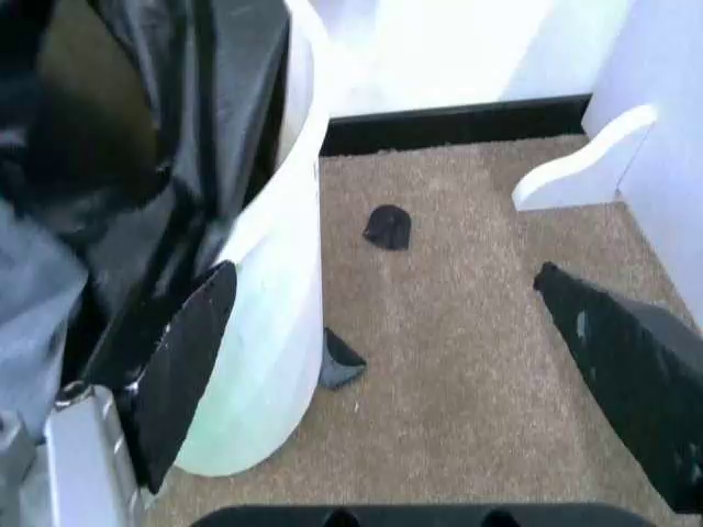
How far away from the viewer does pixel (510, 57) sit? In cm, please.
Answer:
48.4
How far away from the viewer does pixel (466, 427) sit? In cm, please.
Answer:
37.5
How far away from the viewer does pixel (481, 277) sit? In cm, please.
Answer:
45.6
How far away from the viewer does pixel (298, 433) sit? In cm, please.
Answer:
37.6
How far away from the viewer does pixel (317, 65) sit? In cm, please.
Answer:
20.5
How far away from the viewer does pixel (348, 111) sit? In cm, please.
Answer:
52.1
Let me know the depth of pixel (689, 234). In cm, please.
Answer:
39.0
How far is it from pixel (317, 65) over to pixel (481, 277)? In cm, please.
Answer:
32.9
